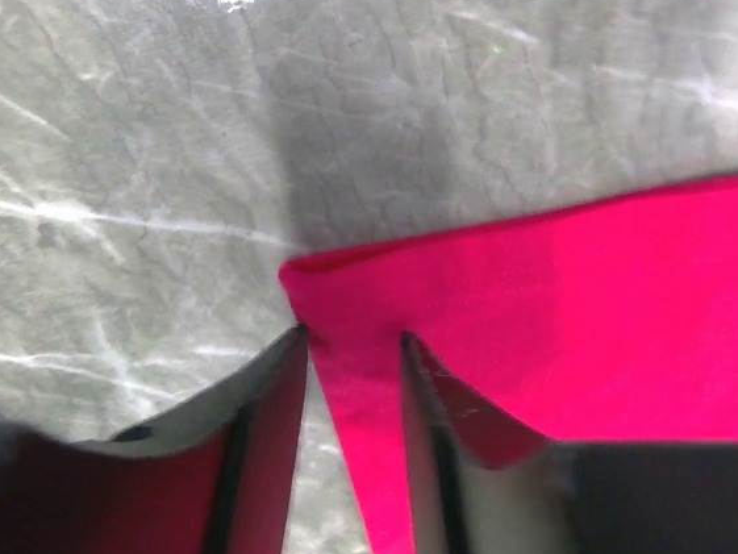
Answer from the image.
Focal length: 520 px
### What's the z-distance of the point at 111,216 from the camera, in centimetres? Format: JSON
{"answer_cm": 13.2}

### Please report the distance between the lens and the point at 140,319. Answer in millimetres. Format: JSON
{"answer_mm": 152}

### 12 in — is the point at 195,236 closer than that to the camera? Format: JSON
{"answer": true}

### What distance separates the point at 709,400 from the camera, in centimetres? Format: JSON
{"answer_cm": 17.1}

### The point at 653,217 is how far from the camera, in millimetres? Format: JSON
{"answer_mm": 130}

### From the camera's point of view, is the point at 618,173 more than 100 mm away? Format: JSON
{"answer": true}

